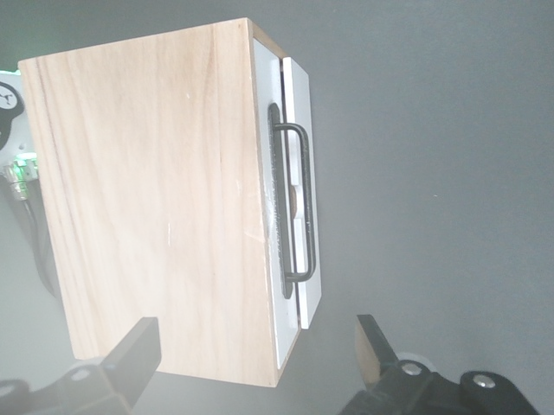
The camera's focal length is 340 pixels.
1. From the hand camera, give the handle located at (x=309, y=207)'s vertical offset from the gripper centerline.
up: 4.7 cm
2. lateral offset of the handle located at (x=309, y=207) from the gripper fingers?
right: 4.3 cm
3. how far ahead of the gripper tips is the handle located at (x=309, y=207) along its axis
approximately 21.5 cm
